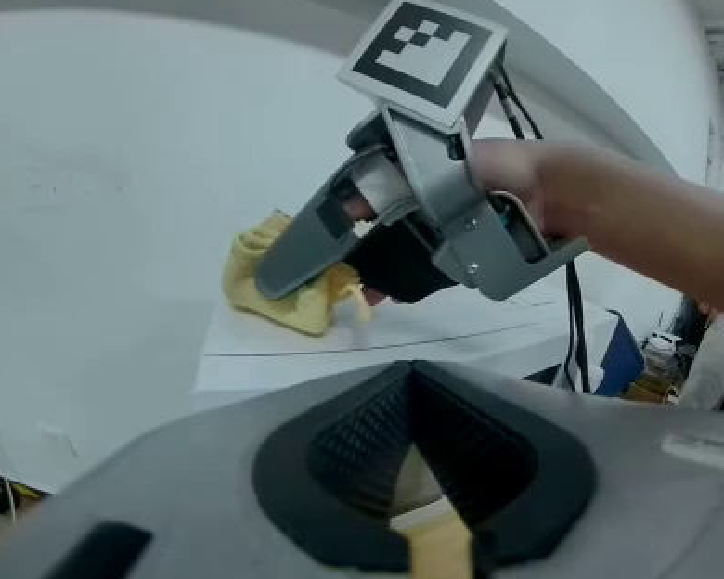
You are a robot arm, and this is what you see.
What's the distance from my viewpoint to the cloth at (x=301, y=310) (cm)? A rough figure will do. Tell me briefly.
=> The distance between the lens and the cloth at (x=301, y=310) is 18 cm.
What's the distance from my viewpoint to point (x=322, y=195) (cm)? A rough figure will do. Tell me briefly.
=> The distance between the lens and point (x=322, y=195) is 13 cm.
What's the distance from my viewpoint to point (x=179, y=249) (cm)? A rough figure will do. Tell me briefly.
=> The distance between the lens and point (x=179, y=249) is 48 cm.
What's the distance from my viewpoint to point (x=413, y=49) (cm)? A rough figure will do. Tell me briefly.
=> The distance between the lens and point (x=413, y=49) is 10 cm.
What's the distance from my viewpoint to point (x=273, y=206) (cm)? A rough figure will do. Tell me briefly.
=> The distance between the lens and point (x=273, y=206) is 51 cm.
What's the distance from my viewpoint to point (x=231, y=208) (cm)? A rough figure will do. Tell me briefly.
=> The distance between the lens and point (x=231, y=208) is 49 cm.
